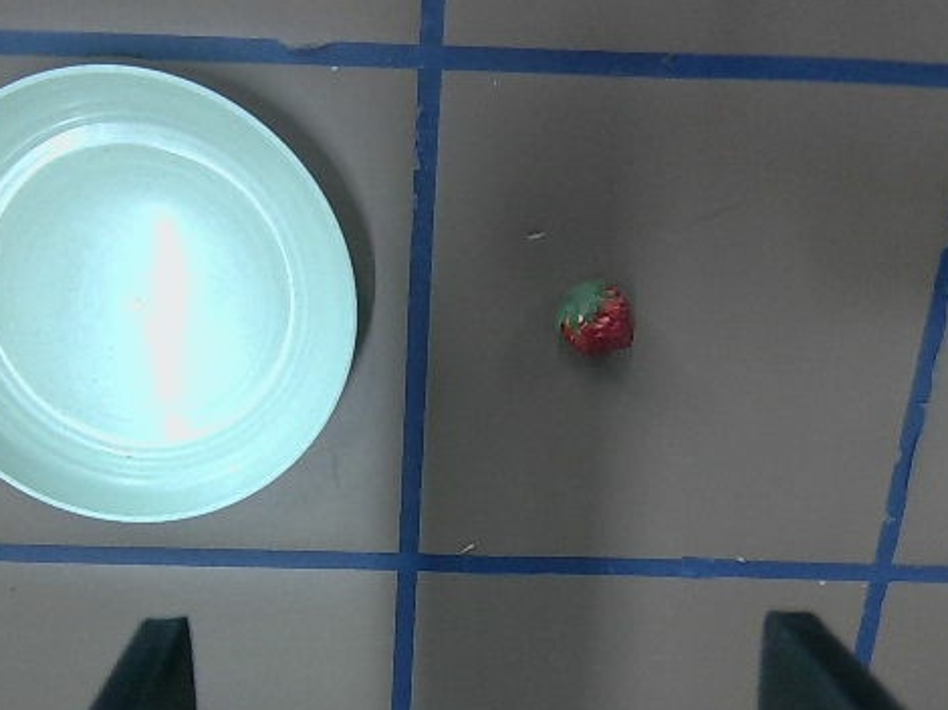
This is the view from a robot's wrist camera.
The strawberry sits on which side of the fingers, left or right? Reply in plain English. Answer: For the strawberry, it's right.
How far forward until the jaws are level with the strawberry? (Unit: metres) Reply in plain English. Answer: The strawberry: 0.263 metres.
How much should the hand move in the plane perpendicular to the gripper's axis to point right at the plate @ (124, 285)? (Unit: metres) Reply in plain English. Answer: Slide 0.144 metres to the left and 0.036 metres up.
Determine if the end effector, advanced 0.6 metres along its pointing direction, would still be short of the plate. (yes/no) Answer: No
Relative to the claw's center line in the wrist camera, how far up or down is the strawberry? (Unit: metres) Reply in plain English. Answer: Looks like 0.024 metres up.
